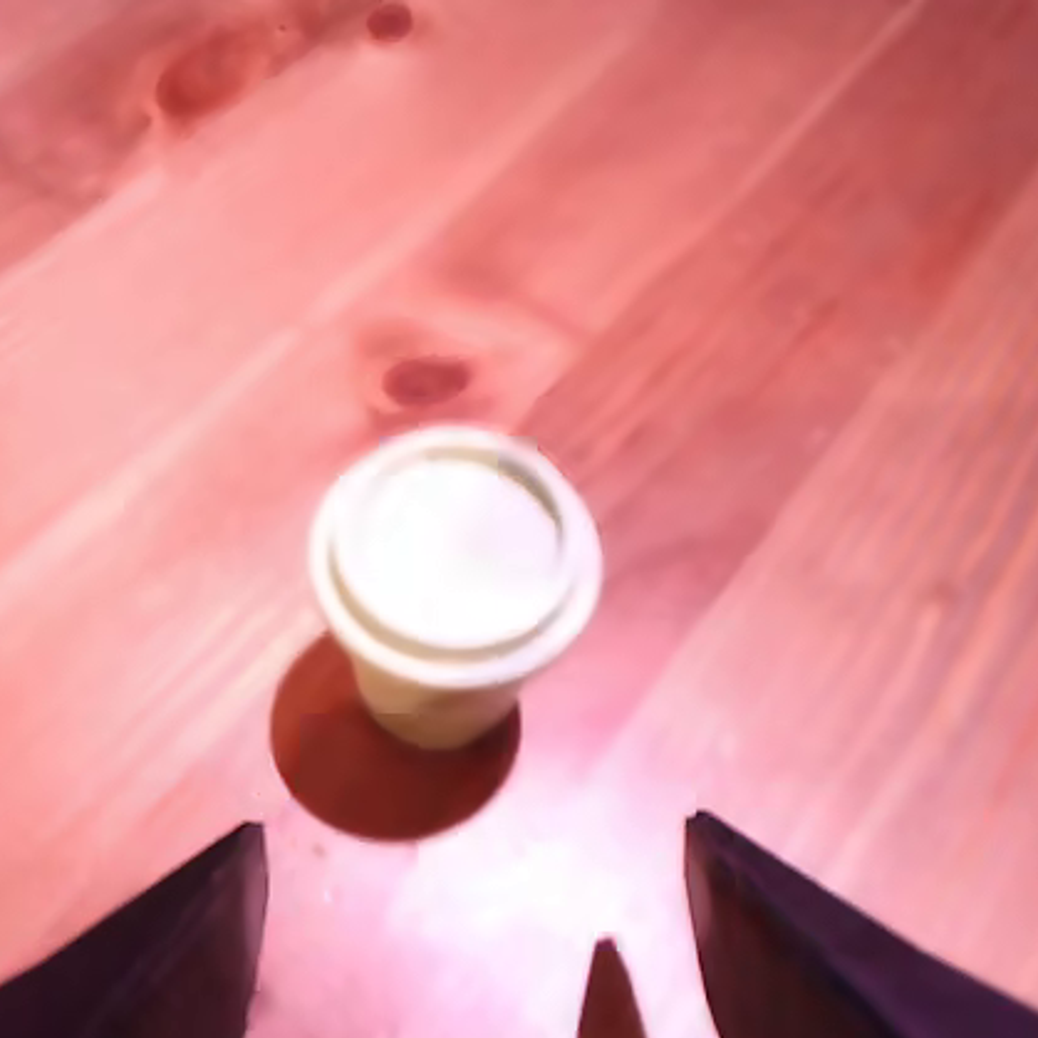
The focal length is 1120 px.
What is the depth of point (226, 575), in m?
0.179
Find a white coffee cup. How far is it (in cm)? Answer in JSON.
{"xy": [454, 546], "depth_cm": 13.9}
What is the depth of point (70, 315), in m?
0.203
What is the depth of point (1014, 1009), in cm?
8.6
